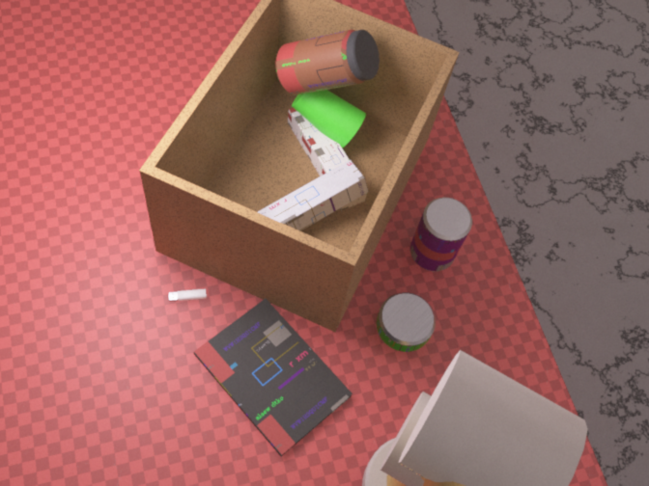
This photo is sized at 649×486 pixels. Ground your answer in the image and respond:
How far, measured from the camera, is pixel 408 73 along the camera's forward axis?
120.2cm

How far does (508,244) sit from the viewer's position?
2.036 metres

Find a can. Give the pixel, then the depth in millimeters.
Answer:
(440, 233), 1113 millimeters

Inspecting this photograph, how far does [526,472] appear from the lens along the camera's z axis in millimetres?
547

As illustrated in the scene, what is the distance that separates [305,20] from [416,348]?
21.09 inches

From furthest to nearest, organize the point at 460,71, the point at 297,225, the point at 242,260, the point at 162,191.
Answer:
the point at 460,71 → the point at 297,225 → the point at 242,260 → the point at 162,191

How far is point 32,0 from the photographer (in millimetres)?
1393

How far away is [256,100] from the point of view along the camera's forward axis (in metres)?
1.297

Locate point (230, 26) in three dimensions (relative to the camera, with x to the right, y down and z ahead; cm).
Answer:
(-17.2, -39.6, 141.0)

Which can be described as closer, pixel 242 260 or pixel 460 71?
pixel 242 260

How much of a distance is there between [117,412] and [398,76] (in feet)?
2.150

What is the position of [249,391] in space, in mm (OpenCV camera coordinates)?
(-104, 207, 1077)

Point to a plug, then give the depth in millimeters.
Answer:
(187, 295), 1139 millimeters

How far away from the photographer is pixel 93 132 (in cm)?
127.0

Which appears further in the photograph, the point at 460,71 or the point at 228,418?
the point at 460,71

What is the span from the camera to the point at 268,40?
1216 mm

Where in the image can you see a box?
(319, 198)

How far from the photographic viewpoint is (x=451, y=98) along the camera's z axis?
88.91 inches

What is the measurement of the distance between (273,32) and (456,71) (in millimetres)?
1199

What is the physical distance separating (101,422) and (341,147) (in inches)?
22.05

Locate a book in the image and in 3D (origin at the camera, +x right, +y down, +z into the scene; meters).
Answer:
[272,376], at (-0.073, 0.189, 1.090)
